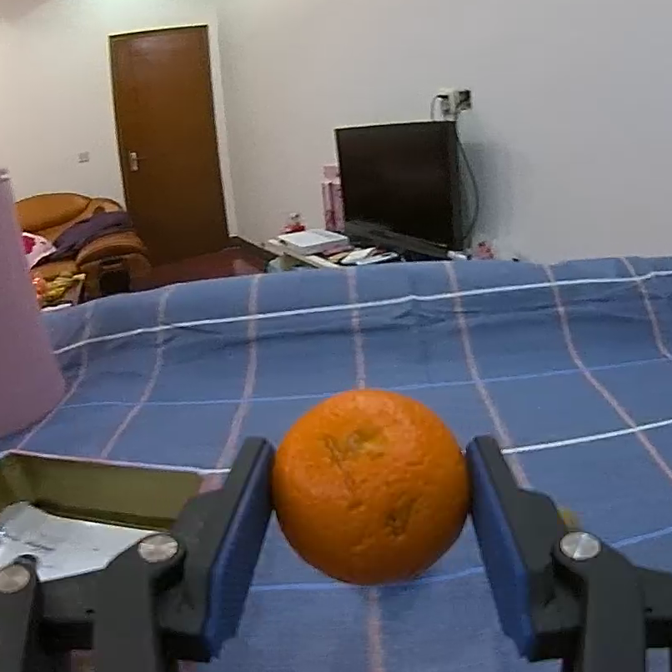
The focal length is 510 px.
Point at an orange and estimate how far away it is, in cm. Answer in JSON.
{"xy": [367, 471], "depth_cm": 10.0}
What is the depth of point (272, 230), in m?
3.638
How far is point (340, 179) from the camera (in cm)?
220.8
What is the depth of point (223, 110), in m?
4.042
